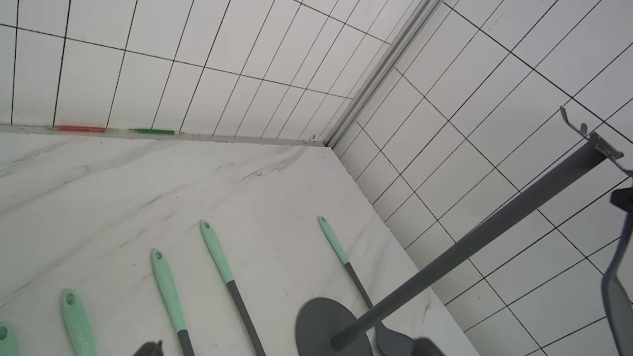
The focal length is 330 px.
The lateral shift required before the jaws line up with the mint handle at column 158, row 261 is 165mm left.
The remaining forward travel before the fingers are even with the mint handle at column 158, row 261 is 280mm.
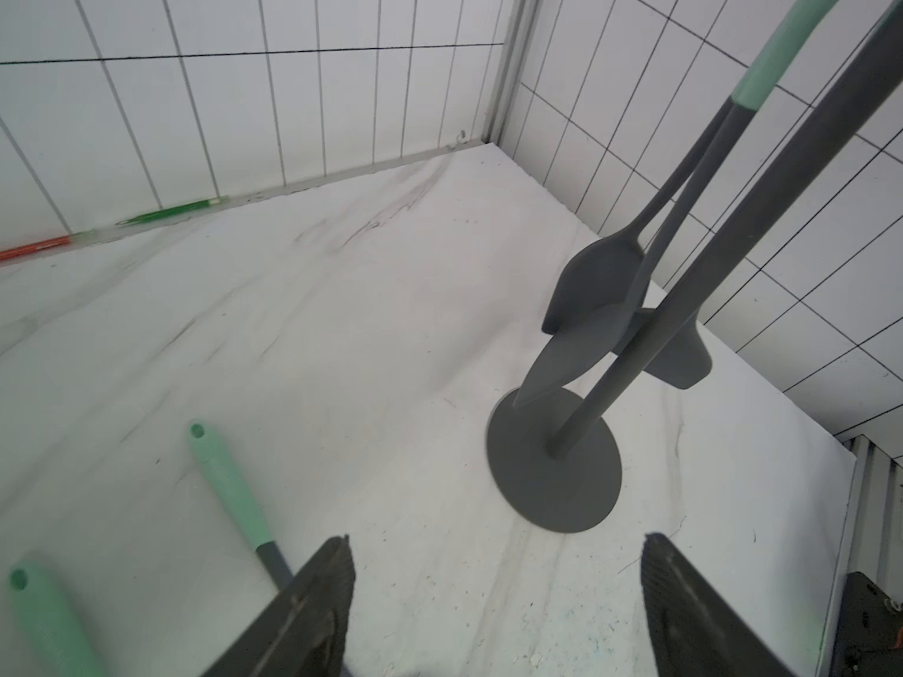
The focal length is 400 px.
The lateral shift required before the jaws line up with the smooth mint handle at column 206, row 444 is 212mm left.
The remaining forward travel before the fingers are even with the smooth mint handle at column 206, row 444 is 164mm.
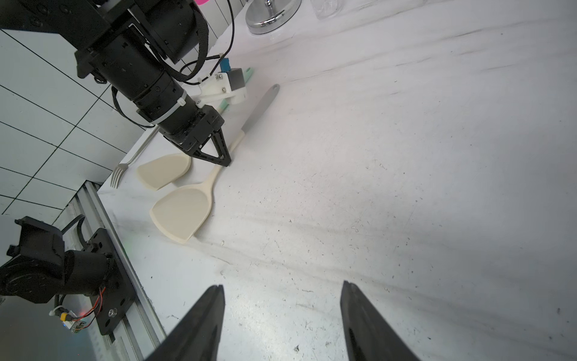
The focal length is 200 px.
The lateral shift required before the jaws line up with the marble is 141mm right.
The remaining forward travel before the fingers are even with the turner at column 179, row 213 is 222mm.
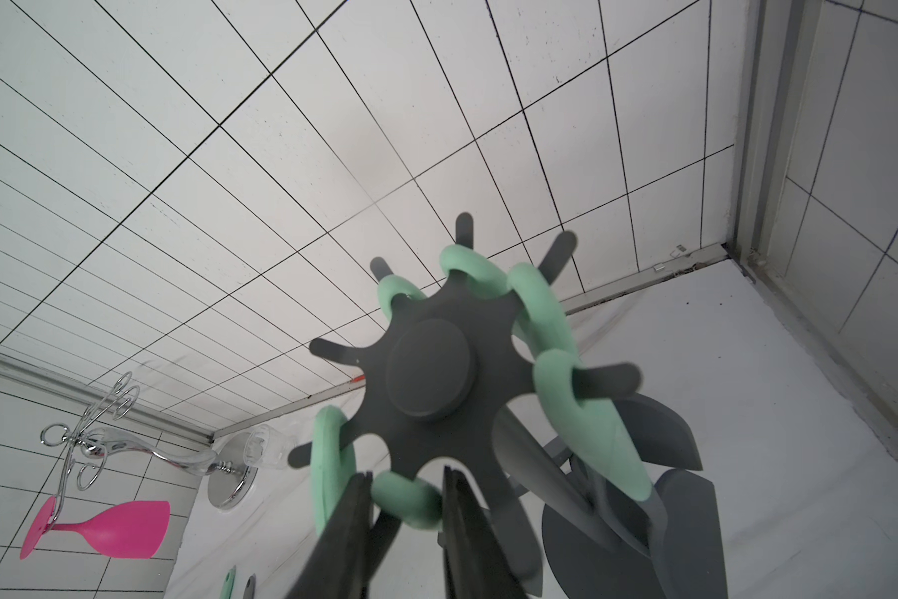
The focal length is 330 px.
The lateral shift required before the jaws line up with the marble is 364mm right.
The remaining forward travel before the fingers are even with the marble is 153mm.
